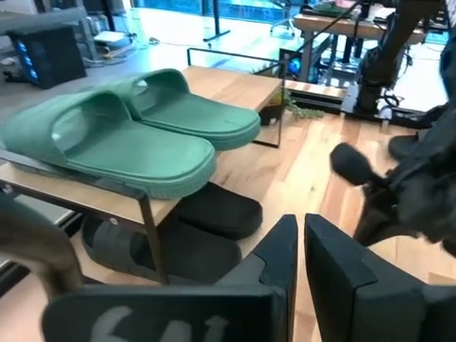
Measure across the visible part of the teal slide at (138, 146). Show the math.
Physical span ≈ 19.7 cm
Edges: (25, 110), (213, 171)
Span in pixels = √((213 − 25)² + (171 − 110)²) = 198 px
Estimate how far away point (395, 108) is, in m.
0.808
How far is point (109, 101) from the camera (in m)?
0.350
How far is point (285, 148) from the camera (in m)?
0.663
